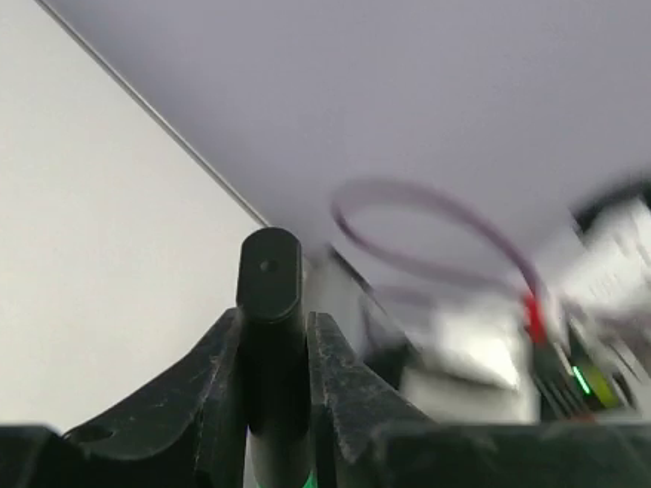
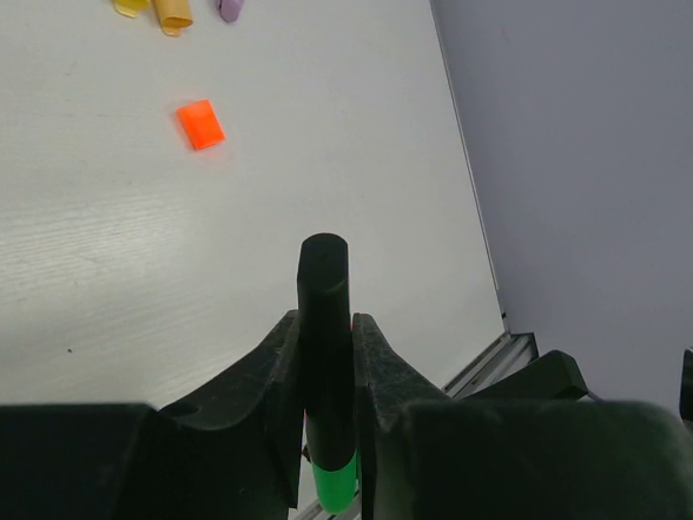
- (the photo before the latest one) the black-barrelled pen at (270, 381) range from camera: 4.5 inches
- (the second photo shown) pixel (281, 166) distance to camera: 15.7 inches
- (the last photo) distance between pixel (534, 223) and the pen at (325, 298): 27.4 inches
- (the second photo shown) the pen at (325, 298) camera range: 4.2 inches
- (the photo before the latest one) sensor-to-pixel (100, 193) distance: 22.0 inches
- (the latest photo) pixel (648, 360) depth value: 26.2 inches
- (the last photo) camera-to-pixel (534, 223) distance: 28.7 inches
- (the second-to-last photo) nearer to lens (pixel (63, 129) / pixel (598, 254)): pixel (598, 254)
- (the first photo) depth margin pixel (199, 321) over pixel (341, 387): 19.0 inches
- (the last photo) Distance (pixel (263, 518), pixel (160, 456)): 1.6 inches
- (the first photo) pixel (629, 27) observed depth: 26.7 inches
